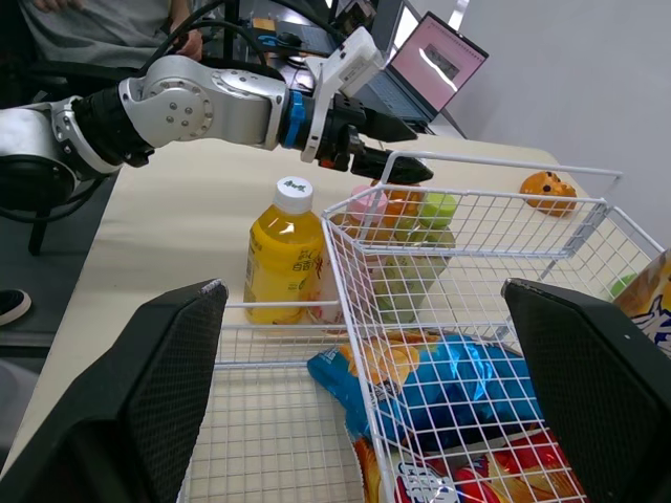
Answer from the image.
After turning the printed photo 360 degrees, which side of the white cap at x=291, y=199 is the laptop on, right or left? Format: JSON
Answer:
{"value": "right"}
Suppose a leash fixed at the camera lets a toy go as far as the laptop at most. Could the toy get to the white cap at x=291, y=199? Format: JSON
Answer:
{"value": "yes"}
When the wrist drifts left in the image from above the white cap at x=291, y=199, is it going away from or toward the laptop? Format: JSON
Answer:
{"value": "away from"}
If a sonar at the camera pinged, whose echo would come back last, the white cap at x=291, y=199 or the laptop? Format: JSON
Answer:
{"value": "the laptop"}
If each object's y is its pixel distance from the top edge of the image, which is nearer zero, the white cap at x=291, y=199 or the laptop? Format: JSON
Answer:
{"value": "the laptop"}
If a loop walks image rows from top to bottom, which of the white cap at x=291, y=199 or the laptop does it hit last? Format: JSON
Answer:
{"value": "the white cap"}
